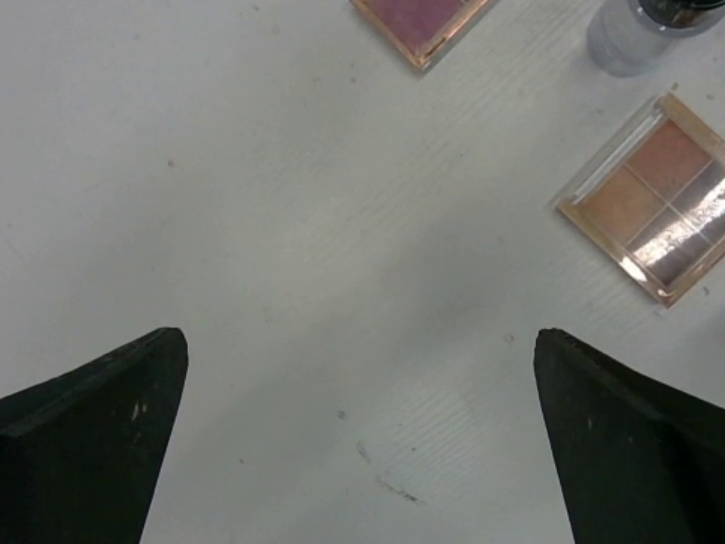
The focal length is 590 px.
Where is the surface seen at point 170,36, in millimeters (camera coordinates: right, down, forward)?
(-95, -116, 292)

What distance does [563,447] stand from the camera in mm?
131

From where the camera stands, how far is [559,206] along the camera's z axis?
26.4 centimetres

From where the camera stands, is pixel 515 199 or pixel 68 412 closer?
pixel 68 412

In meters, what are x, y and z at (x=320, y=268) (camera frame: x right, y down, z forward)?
(-0.021, -0.002, 0.292)

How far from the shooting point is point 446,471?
0.29 m

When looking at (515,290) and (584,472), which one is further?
(515,290)

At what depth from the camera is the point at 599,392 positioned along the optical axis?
4.15 inches

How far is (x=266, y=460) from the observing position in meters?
0.31

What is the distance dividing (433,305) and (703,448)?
0.21m

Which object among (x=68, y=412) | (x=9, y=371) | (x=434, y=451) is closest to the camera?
(x=68, y=412)

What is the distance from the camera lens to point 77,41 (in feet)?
0.99

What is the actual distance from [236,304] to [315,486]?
0.339 ft

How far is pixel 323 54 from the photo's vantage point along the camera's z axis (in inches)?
11.00

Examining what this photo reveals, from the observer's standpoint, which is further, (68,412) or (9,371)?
(9,371)

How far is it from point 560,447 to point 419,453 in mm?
174

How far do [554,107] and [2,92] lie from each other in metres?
0.28

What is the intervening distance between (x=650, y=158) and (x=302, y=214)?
16.2 cm

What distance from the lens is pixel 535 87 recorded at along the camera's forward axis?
26.4 cm

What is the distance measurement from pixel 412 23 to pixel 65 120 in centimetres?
18.5

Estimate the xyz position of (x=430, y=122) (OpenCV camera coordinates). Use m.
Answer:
(0.032, -0.070, 0.274)

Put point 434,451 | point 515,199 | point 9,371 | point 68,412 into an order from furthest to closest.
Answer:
1. point 9,371
2. point 434,451
3. point 515,199
4. point 68,412

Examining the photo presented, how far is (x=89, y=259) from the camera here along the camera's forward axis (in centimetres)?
31.4
